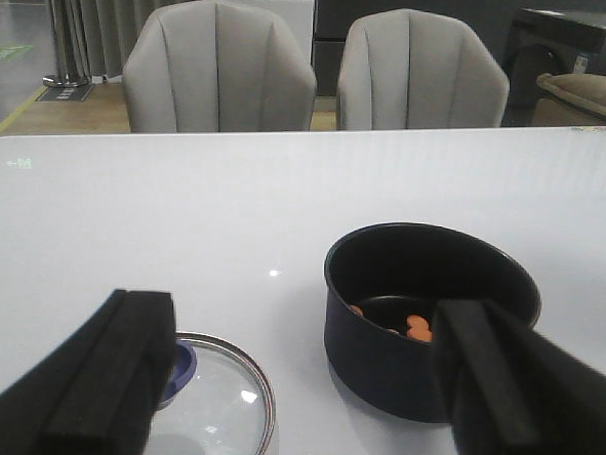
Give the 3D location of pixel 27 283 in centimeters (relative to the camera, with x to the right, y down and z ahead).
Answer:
(-28.0, 5.6, 51.9)

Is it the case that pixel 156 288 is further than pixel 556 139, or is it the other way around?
pixel 556 139

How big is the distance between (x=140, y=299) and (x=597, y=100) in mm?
1834

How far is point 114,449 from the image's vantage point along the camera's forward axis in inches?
2.90

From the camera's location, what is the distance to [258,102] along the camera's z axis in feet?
4.36

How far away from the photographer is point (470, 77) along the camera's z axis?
1.35m

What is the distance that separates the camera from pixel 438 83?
1380 mm

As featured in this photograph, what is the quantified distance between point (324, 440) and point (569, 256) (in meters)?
0.41

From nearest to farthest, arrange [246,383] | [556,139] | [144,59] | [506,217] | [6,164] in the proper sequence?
[246,383], [506,217], [6,164], [556,139], [144,59]

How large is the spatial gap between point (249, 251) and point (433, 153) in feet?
1.47

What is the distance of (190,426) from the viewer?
0.38 meters

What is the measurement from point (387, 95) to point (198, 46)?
51.7cm

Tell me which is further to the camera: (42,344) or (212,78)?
(212,78)

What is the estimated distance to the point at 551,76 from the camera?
1.78m

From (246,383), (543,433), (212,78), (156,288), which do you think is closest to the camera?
(543,433)

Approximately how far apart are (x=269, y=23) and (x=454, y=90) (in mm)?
536

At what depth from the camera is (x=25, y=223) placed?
2.013 ft

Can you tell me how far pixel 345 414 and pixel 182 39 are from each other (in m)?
1.10

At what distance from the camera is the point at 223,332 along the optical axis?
1.534 ft

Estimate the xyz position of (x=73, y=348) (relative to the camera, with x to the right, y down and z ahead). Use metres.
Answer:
(-0.037, 0.019, 0.082)

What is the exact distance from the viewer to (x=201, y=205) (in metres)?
0.68

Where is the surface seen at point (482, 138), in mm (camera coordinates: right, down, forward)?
(345, -171, 965)

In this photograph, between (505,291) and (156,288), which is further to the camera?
(156,288)
